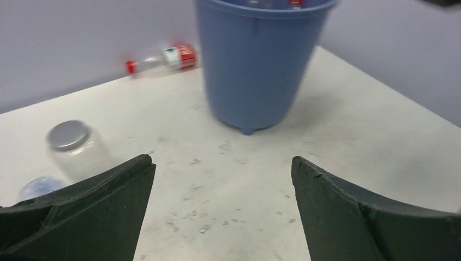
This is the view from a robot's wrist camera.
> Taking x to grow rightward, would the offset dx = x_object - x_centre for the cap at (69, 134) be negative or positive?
negative
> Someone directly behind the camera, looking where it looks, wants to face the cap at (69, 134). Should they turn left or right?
left
